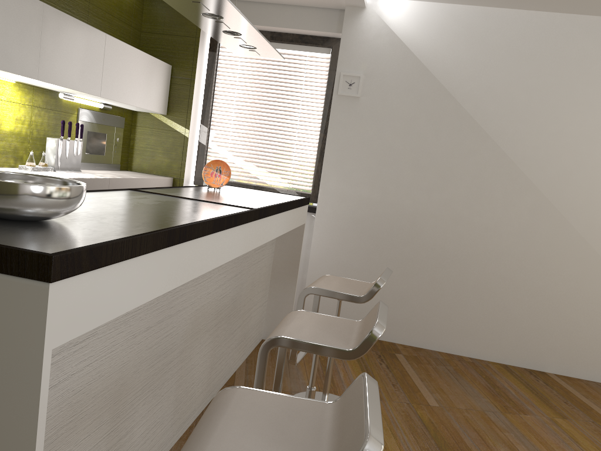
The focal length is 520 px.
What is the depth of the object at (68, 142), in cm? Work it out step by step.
Edge pixels: (69, 121), (67, 157)
Physical size ≈ 25.4 cm
Size in the image = √((69 - 67)² + (157 - 121)²) = 36 px
Distance from the camera = focal length × physical size / size in the image = 520 × 25.4 / 36 = 366.9 cm
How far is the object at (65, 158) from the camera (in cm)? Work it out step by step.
Edge pixels: (45, 154), (81, 154)
Physical size ≈ 25.7 cm
Size in the image = 81 - 45 = 36 px
Distance from the camera = focal length × physical size / size in the image = 520 × 25.7 / 36 = 371.2 cm
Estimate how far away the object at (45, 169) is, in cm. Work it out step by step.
Edge pixels: (33, 168), (53, 168)
Physical size ≈ 13.4 cm
Size in the image = 53 - 33 = 20 px
Distance from the camera = focal length × physical size / size in the image = 520 × 13.4 / 20 = 348.4 cm
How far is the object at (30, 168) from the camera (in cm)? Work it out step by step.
Edge pixels: (18, 167), (45, 169)
Physical size ≈ 17.8 cm
Size in the image = √((45 - 18)² + (169 - 167)²) = 27 px
Distance from the camera = focal length × physical size / size in the image = 520 × 17.8 / 27 = 342.8 cm
